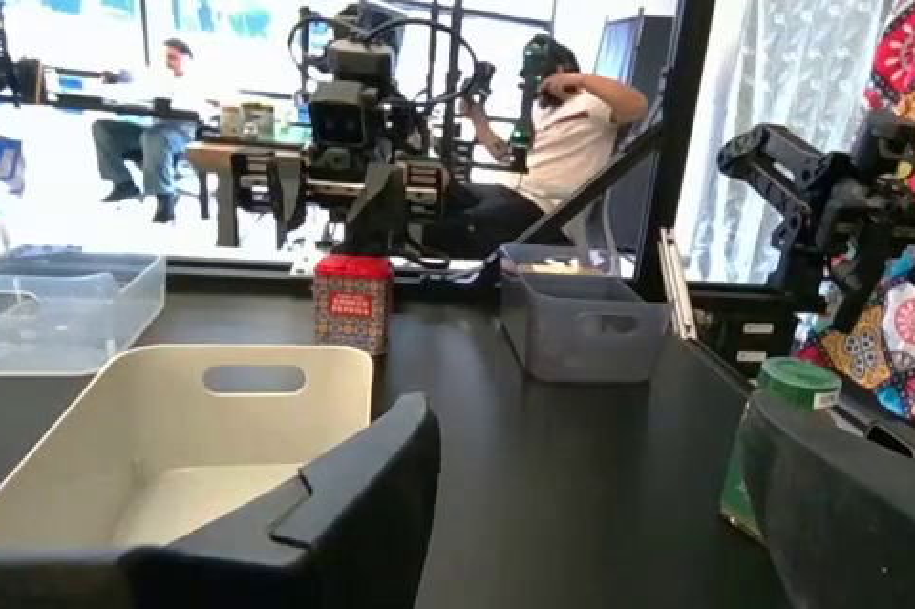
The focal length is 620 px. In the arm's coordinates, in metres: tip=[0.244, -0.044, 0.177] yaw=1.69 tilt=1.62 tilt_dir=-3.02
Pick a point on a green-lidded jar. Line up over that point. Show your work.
Green-lidded jar: at (799, 380)
Going straight down, the gripper lands: below the picture
Gap right in the picture ≈ 0.153 m
Gap up in the picture ≈ 0.231 m
Picture right, in the arm's axes = (cos(yaw), sin(yaw)) = (cos(1.69), sin(1.69)) = (-0.119, 0.993)
Picture up, in the arm's axes = (-sin(yaw), cos(yaw)) = (-0.993, -0.119)
Move = gap right × picture right + gap up × picture up = 0.153 × (-0.119, 0.993) + 0.231 × (-0.993, -0.119) = (-0.248, 0.124) m
Goal = tip + move = (0.244, -0.044) + (-0.248, 0.124) = (-0.004, 0.080) m
Length of the move = √((-0.248)² + 0.124²) = 0.277 m
Lined up before the move (within 0.02 m)? 0.277 ≥ 0.02, so no
